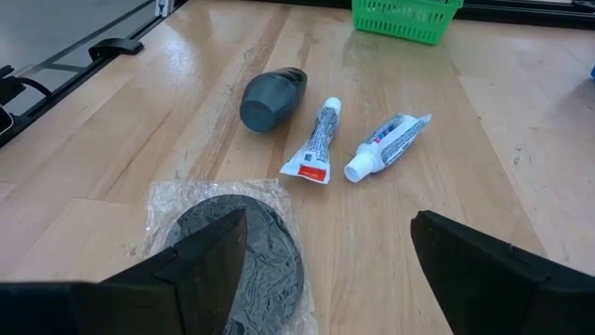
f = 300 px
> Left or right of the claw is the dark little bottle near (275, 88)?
Confirmed: left.
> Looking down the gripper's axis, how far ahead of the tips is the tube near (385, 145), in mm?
Something like 132 millimeters.
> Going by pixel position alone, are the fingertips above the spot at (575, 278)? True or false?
True.
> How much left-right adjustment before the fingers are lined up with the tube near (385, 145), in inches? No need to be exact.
My estimate is 2 inches to the right.
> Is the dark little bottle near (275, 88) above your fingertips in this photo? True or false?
True.
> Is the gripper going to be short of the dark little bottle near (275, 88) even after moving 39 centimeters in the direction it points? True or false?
False
